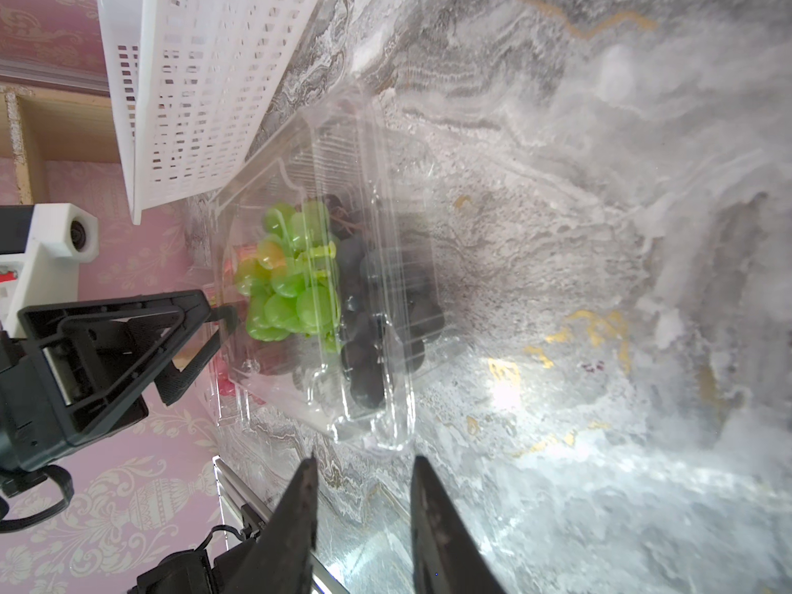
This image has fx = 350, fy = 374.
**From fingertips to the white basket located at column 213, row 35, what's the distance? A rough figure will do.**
0.23m

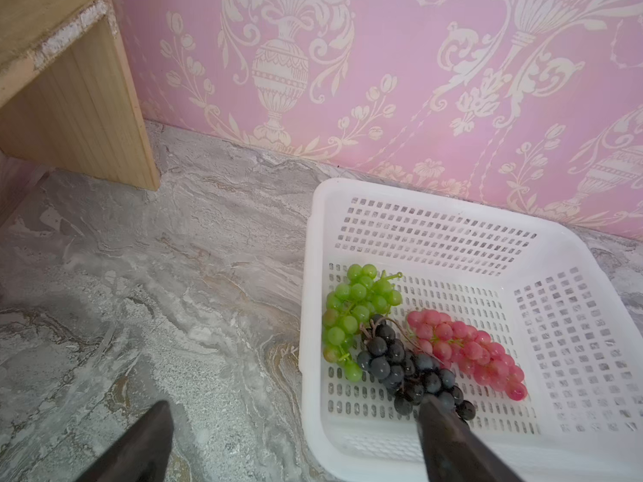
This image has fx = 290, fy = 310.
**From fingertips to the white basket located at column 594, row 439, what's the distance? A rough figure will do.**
0.40m

